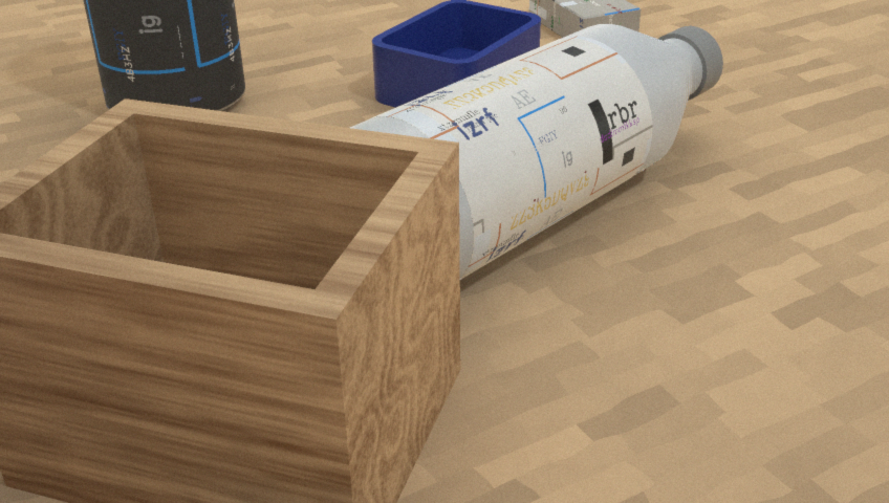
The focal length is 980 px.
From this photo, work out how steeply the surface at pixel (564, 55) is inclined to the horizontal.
4 deg
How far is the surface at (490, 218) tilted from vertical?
6 deg
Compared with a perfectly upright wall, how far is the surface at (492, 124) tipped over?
58 deg
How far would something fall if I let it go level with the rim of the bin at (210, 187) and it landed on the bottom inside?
6.9 centimeters
